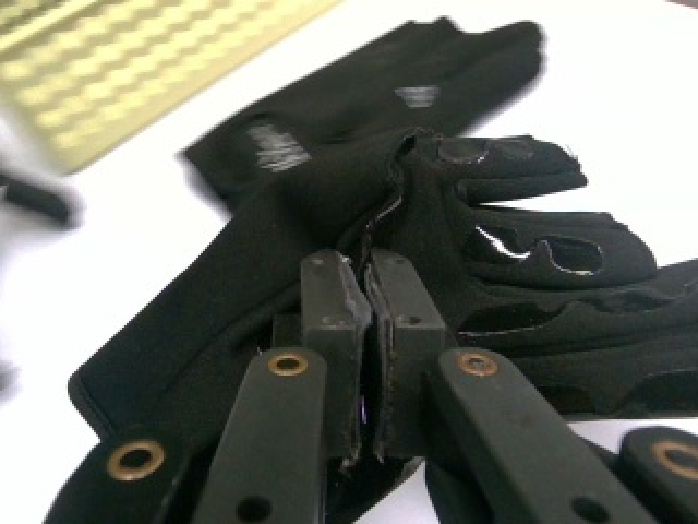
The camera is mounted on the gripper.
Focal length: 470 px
The surface at (182,346) appears at a camera distance of 107 millimetres.
The surface at (648,90) appears at a camera distance of 258 millimetres.
Comparing how far the surface at (509,269) and the surface at (53,354) are from the camera, the nearer is the surface at (509,269).
From the surface at (53,354) to the surface at (92,86) it is 148 millimetres.
Along the camera's viewing axis, the surface at (92,86) is 252 millimetres out.
The surface at (182,346) and the surface at (509,269) sit about 101 millimetres from each other.
Seen from the camera, the surface at (576,402) lies at a depth of 125 millimetres.
